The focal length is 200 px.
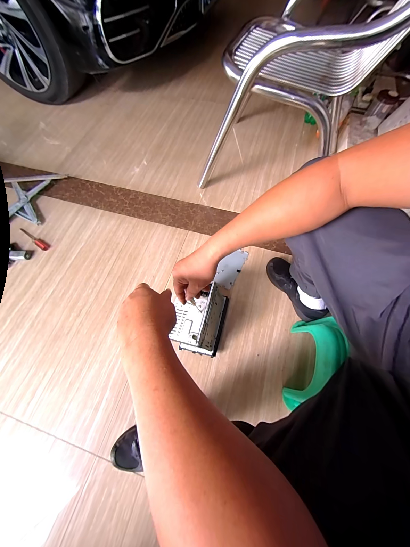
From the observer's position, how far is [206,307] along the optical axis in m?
0.541

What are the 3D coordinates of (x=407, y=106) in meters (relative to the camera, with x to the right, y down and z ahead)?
(0.883, -0.728, 0.875)

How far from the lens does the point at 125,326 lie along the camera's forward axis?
0.239m

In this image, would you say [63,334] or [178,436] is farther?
[63,334]

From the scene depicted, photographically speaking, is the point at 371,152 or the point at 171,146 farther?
the point at 171,146

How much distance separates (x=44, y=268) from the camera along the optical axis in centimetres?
83.6

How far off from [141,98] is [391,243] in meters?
1.653

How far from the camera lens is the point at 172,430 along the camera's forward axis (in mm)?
153

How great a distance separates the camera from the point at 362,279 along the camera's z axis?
35.7 cm

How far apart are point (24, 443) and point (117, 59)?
233.6 cm

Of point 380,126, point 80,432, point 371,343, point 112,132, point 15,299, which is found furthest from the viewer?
point 112,132

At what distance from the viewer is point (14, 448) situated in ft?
4.089

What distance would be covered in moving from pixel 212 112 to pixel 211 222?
0.890 meters

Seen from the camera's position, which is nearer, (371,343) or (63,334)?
(371,343)

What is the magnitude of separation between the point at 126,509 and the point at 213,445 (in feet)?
2.247

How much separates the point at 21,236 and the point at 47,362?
0.587 meters

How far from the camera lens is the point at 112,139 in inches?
47.19

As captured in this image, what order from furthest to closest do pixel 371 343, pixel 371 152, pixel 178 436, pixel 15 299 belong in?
pixel 15 299 > pixel 371 343 > pixel 371 152 > pixel 178 436

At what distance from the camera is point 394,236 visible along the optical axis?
32.6 cm

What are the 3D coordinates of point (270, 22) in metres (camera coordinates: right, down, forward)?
(0.246, -0.950, 0.757)

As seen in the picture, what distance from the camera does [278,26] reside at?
2.490ft

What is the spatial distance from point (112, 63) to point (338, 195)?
4.689 ft

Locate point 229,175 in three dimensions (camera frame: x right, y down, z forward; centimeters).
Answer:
(12.4, -49.4, 101.1)
